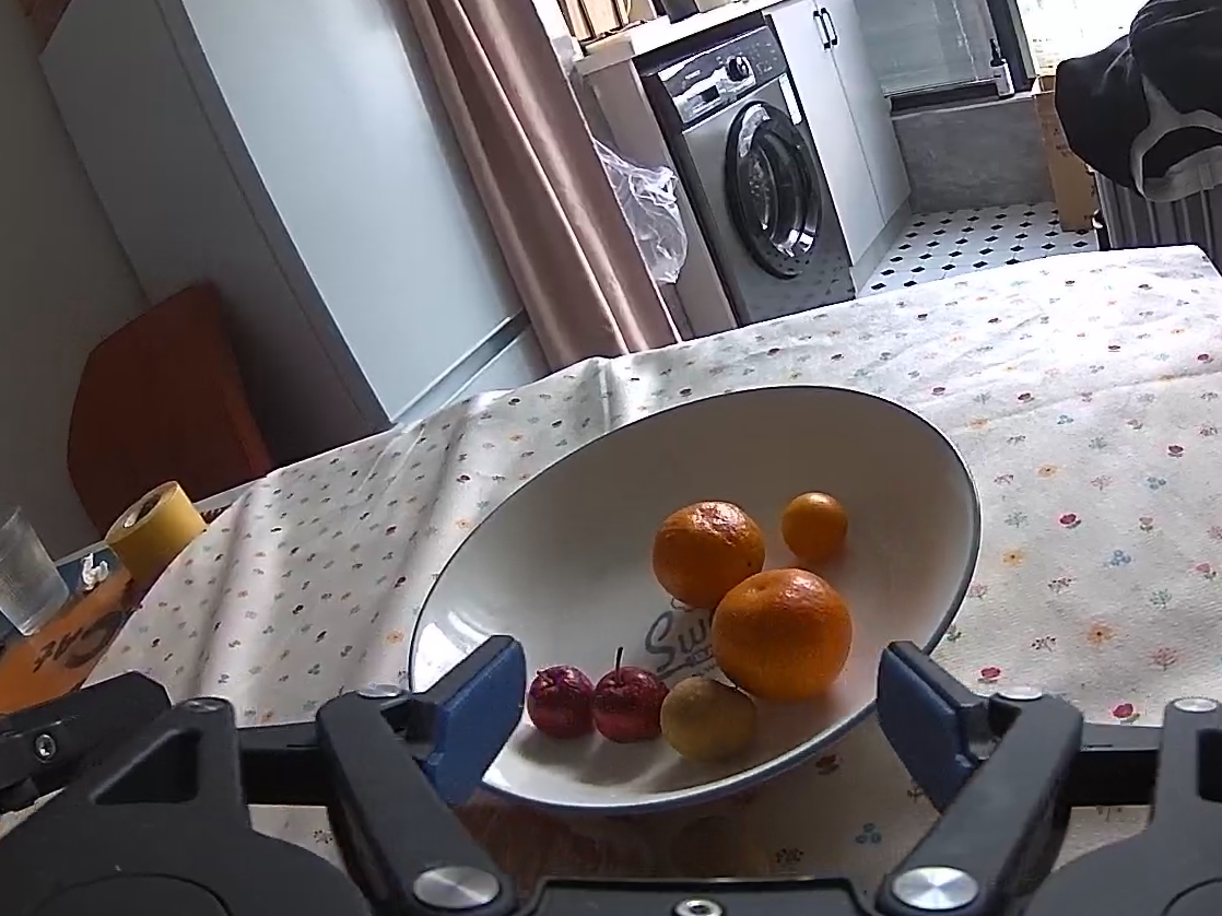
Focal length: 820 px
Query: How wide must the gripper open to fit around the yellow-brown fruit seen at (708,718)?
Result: about 29 millimetres
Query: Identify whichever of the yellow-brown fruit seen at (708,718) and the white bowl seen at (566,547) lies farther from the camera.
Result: the white bowl
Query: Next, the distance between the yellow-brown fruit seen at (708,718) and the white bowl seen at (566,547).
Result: about 130 millimetres
